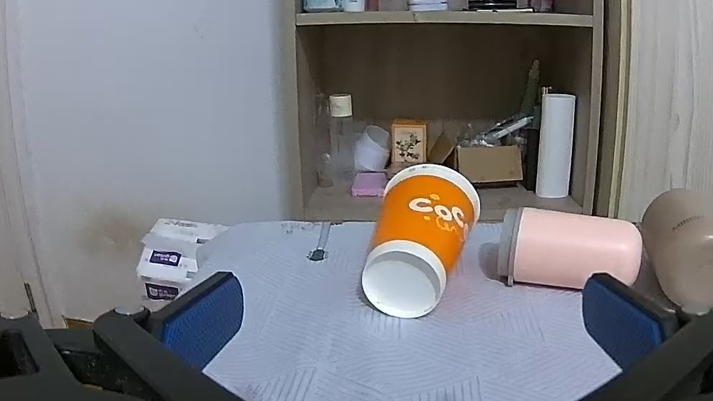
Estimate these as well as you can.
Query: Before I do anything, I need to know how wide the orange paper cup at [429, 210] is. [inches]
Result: 2.7 in, roughly.
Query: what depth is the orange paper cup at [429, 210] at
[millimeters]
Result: It's roughly 410 mm from the lens.
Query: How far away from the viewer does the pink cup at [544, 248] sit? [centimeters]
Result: Roughly 39.8 cm from the viewpoint.
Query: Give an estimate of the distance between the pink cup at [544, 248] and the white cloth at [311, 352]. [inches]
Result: They're about 7.6 in apart.
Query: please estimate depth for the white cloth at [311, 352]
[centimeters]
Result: Close to 32.6 cm.
